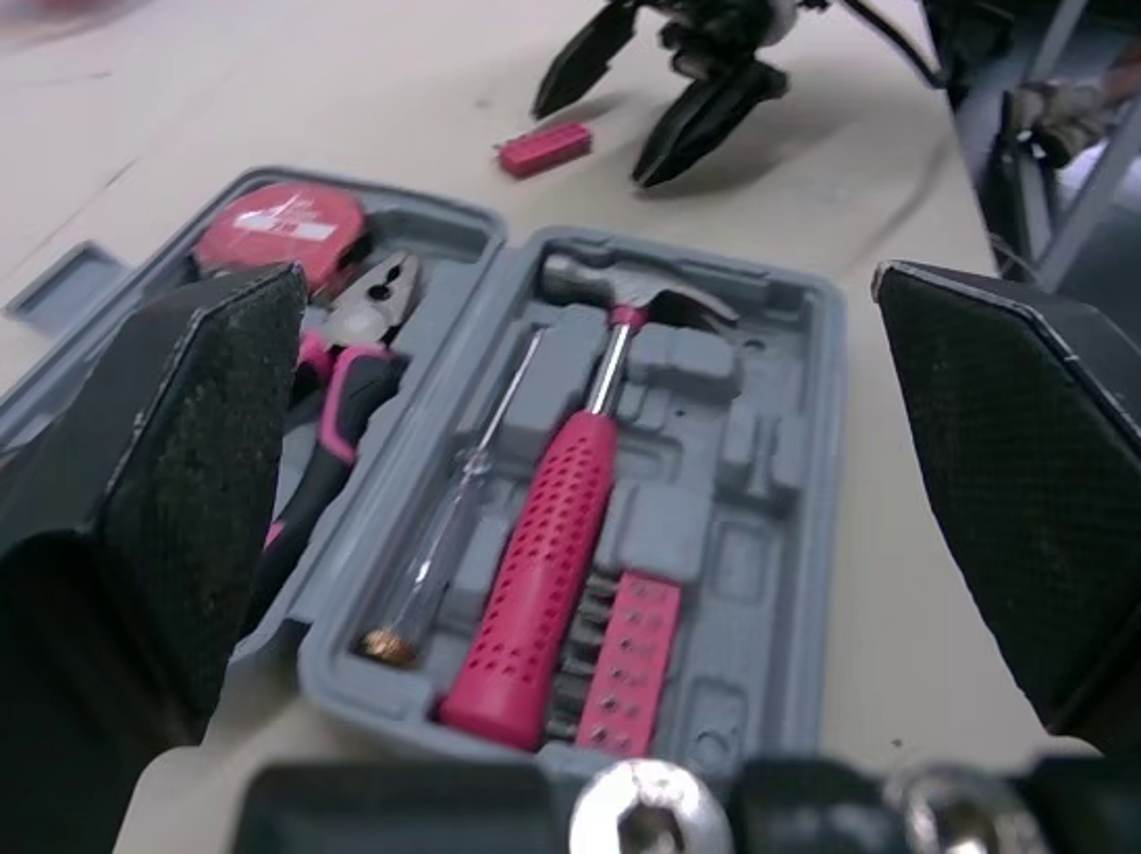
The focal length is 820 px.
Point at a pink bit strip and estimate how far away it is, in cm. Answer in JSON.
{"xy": [616, 665], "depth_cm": 18.8}
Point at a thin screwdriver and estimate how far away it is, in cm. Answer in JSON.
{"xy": [449, 541], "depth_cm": 22.0}
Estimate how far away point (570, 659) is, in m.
0.195
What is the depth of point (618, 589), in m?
0.205
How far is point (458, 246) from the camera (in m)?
0.325
